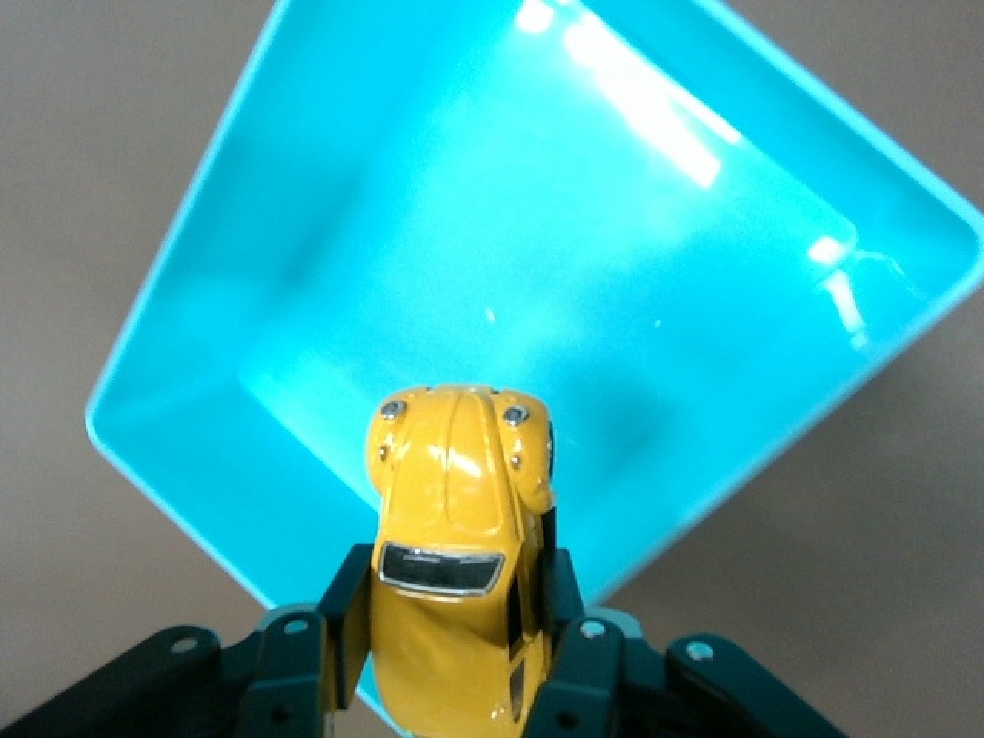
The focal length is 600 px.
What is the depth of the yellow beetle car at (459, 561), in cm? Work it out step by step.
Physical span ≈ 4.0 cm
Opposite edges: (372, 561), (537, 561)
Span in pixels = 537 - 372 = 165 px
Depth = focal length · physical span / span in pixels = 600 · 4.0 / 165 = 14.5 cm
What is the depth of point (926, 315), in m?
0.193
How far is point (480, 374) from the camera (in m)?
0.341
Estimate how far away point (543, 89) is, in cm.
29.1
